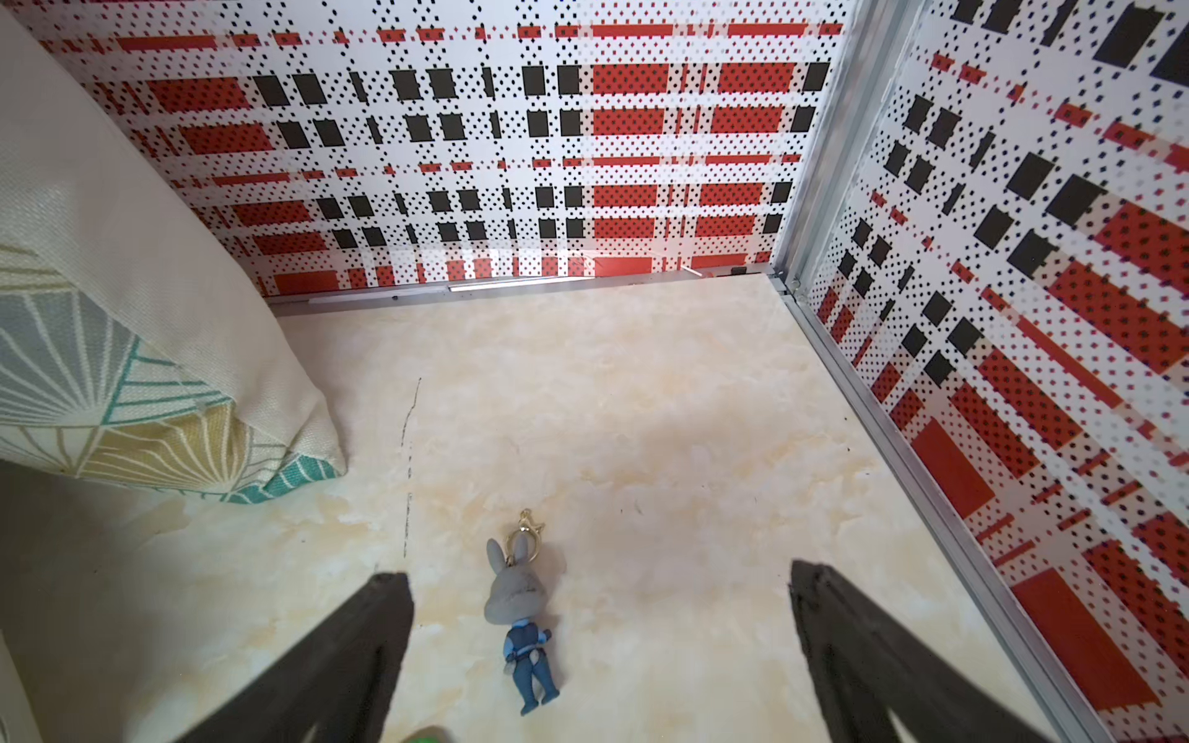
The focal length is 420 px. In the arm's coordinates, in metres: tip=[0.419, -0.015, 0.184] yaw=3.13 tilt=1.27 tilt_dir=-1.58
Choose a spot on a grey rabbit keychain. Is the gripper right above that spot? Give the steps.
Grey rabbit keychain: pixel (521, 618)
Spot straight below the gripper: (604, 728)
Offset right in the picture ~ -0.045 m
Offset up in the picture ~ 0.042 m
Picture right, in the arm's axes = (cos(yaw), sin(yaw)) = (cos(3.13), sin(3.13)) = (-1.000, 0.012)
Picture up, in the arm's axes = (-sin(yaw), cos(yaw)) = (-0.012, -1.000)
Move = offset right * picture right + offset up * picture up = -0.045 * (-1.000, 0.012) + 0.042 * (-0.012, -1.000) = (0.044, -0.043) m
Target = tip + move = (0.419, -0.015) + (0.044, -0.043) = (0.463, -0.058) m
Length of the move = sqrt(0.044**2 + (-0.043)**2) = 0.062 m
Lined up (within 0.02 m)? 0.062 >= 0.02, so no
